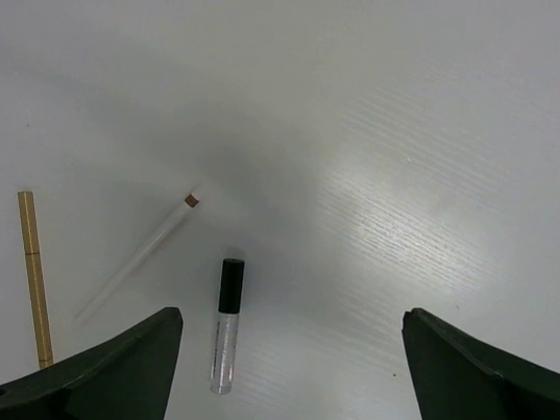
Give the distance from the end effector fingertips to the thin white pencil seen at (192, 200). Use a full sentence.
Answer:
The Euclidean distance from the gripper fingertips to the thin white pencil seen at (192, 200) is 5.6 inches.
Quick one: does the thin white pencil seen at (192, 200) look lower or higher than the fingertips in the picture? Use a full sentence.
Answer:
In the picture, the thin white pencil seen at (192, 200) appears higher than the fingertips.
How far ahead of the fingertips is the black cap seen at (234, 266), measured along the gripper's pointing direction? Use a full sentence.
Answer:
Along the gripper's pointing direction, the black cap seen at (234, 266) lies ahead of the fingertips by 3.3 inches.
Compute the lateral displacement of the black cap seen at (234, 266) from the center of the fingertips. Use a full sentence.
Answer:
The horizontal offset in the image from the tool tip to the black cap seen at (234, 266) is 1.5 inches left.
